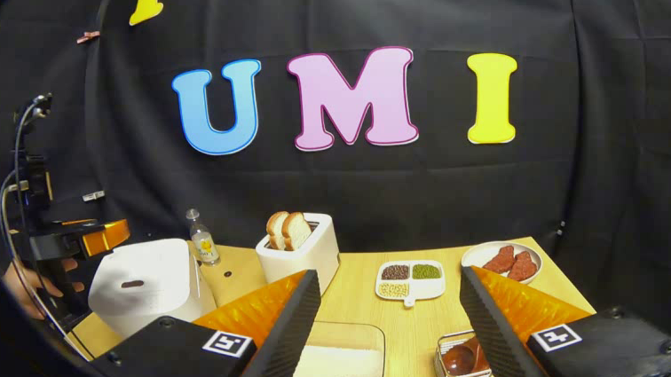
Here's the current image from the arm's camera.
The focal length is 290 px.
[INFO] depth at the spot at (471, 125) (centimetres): 74.2
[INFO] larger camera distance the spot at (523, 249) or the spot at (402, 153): spot at (402, 153)
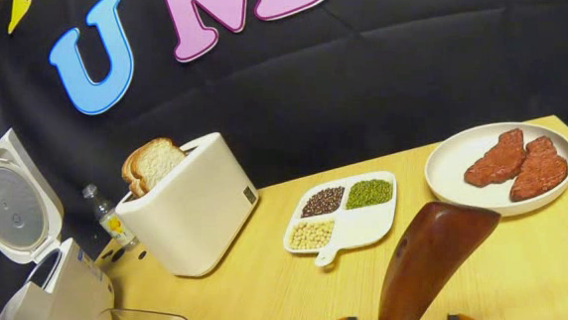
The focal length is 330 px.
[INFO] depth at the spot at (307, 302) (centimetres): 31.1
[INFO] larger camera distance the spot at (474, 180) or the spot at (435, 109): spot at (435, 109)
